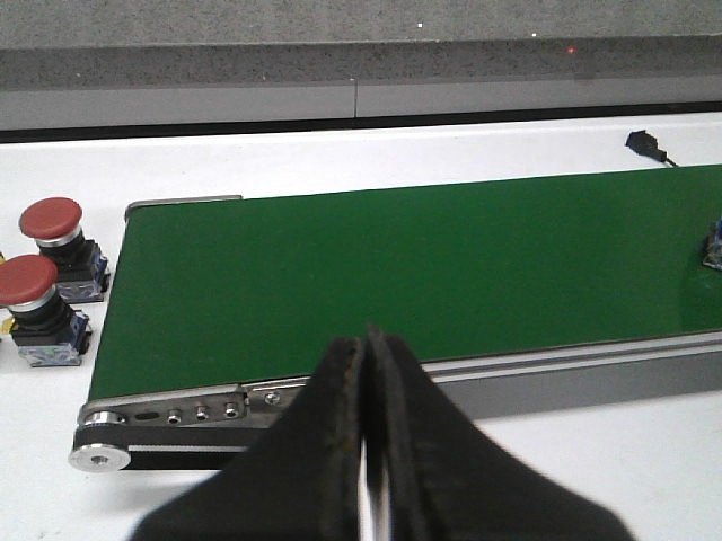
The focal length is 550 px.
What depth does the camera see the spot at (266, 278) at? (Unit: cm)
Approximately 33.9 cm.
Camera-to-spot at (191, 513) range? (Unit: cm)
5.7 cm from the camera.
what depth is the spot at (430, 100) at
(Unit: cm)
Somewhere near 57.6 cm.
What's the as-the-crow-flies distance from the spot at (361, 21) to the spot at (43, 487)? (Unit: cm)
Approximately 45.7 cm.
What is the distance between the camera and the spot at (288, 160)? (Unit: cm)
Approximately 53.8 cm.
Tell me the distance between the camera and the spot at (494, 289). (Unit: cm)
Roughly 33.9 cm.
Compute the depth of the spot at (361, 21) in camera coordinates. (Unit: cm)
Somewhere near 54.0 cm.
